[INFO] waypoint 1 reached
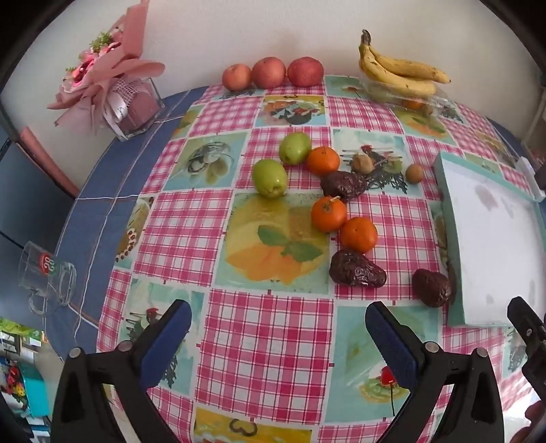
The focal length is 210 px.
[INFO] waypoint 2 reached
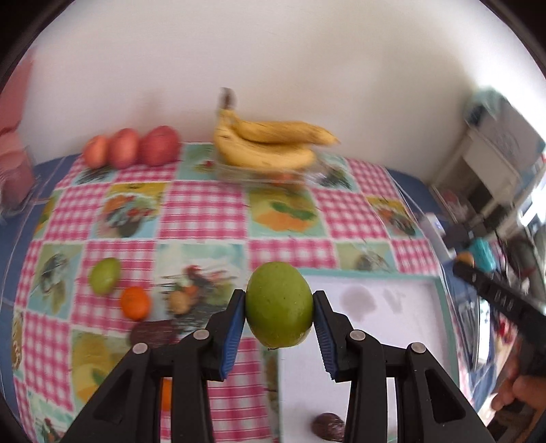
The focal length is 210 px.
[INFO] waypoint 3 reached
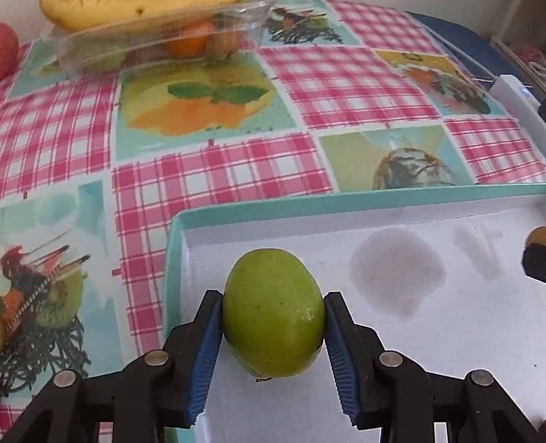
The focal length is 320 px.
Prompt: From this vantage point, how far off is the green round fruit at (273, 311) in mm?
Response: About 98 millimetres

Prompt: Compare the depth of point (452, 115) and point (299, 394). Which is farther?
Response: Point (452, 115)

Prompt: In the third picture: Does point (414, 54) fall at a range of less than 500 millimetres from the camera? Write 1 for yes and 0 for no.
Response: 1

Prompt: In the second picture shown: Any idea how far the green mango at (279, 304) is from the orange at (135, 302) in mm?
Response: About 165 millimetres

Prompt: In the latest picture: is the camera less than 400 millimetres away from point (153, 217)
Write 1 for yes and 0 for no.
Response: 1

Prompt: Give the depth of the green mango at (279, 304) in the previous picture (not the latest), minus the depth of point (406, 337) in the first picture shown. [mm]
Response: 34 millimetres

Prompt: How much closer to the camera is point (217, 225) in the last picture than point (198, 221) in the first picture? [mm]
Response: 96 millimetres

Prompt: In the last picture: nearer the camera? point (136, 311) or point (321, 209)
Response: Point (136, 311)

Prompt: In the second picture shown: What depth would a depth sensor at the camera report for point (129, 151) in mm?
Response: About 282 millimetres

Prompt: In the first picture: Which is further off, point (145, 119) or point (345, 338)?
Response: Point (145, 119)

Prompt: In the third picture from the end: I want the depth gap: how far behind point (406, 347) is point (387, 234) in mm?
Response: About 141 millimetres

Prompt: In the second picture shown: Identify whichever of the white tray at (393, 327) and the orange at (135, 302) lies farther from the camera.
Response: The white tray

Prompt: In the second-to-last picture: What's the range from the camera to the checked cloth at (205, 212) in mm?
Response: About 281 millimetres

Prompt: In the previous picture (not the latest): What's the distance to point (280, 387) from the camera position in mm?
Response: About 179 millimetres

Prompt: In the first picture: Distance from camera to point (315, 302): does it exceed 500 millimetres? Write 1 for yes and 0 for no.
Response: 0

